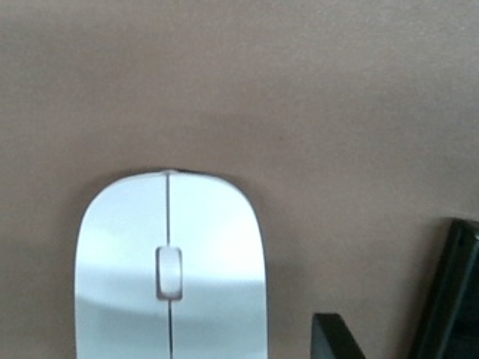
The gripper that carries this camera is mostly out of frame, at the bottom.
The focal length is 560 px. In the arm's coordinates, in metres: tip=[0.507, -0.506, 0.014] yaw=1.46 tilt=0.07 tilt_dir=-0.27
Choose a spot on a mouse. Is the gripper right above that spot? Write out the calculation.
Mouse: pixel (170, 289)
Spot straight below the gripper: (147, 347)
Gap right in the image ≈ 0.008 m
Gap up in the image ≈ 0.022 m
Image right, in the arm's axes = (cos(yaw), sin(yaw)) = (cos(1.46), sin(1.46)) = (0.111, 0.994)
Image up, in the arm's axes = (-sin(yaw), cos(yaw)) = (-0.994, 0.111)
Move = gap right · image right + gap up · image up = 0.008 · (0.111, 0.994) + 0.022 · (-0.994, 0.111) = (-0.021, 0.010) m
Goal = tip + move = (0.507, -0.506) + (-0.021, 0.010) = (0.486, -0.496) m
Distance to move = √((-0.021)² + 0.010²) = 0.023 m
Lined up (within 0.02 m)? 0.023 ≥ 0.02, so no
